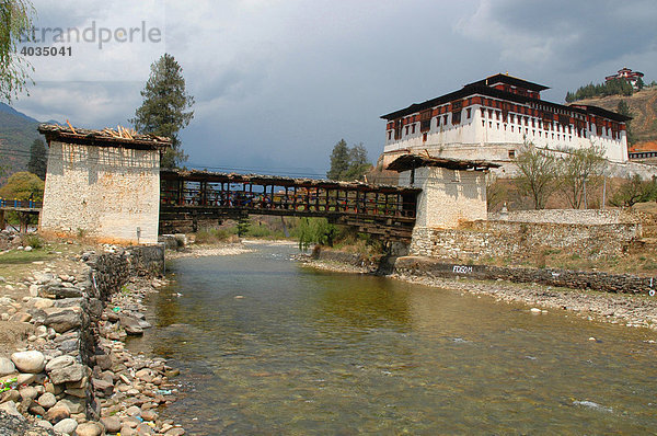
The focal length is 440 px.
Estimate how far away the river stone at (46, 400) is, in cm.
485.9
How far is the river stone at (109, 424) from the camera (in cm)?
582.4
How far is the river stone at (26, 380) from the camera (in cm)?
487.9
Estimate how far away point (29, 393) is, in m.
4.734
